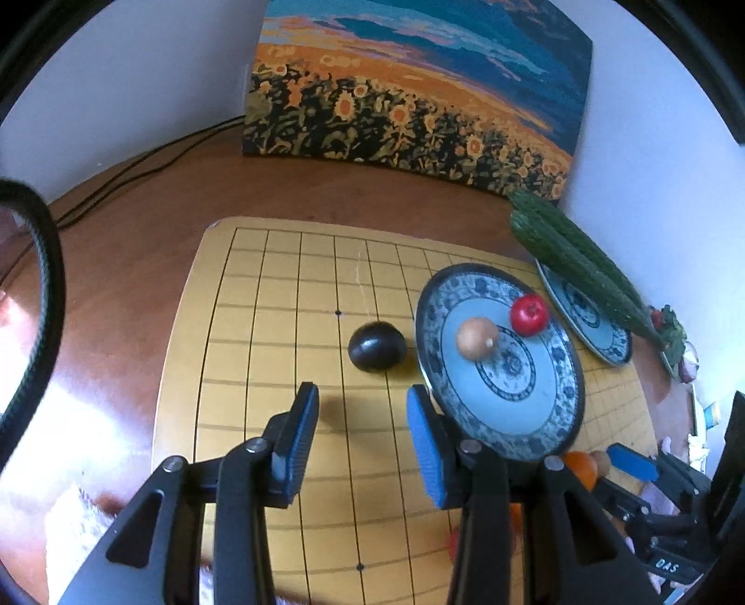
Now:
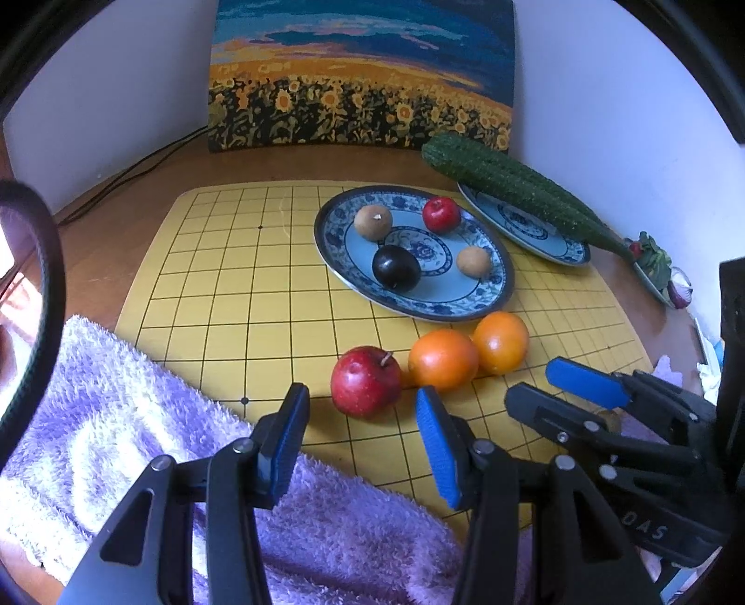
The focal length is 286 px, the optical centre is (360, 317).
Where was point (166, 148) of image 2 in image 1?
[186, 138]
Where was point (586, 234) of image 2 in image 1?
[633, 325]
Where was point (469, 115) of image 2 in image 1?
[533, 159]
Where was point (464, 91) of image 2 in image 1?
[534, 133]
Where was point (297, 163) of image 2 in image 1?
[359, 195]
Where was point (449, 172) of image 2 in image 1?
[535, 251]
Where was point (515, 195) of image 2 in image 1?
[588, 285]
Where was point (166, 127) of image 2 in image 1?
[188, 112]
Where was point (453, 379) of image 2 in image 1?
hidden
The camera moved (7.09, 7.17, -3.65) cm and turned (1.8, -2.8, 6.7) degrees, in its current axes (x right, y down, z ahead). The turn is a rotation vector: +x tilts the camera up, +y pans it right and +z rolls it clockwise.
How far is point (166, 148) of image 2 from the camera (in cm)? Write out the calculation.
Same point in image 1: (186, 138)
Lens distortion: too large to triangulate
Depth ≈ 29.3 cm
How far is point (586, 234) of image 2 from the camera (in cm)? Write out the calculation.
Same point in image 1: (633, 325)
Lens distortion: too large to triangulate
Depth ≈ 23.2 cm
